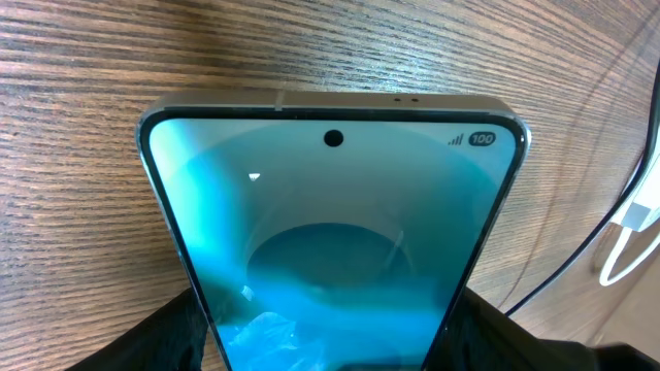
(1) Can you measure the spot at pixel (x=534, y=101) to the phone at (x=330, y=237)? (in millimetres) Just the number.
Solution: 138
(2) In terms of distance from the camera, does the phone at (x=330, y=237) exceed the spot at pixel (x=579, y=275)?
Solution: nope
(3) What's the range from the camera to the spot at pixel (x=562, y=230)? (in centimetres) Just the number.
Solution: 26.4
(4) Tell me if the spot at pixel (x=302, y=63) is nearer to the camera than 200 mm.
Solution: yep
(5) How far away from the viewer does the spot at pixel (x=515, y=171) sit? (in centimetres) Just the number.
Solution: 6.1
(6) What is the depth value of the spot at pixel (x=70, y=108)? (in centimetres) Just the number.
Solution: 6.8
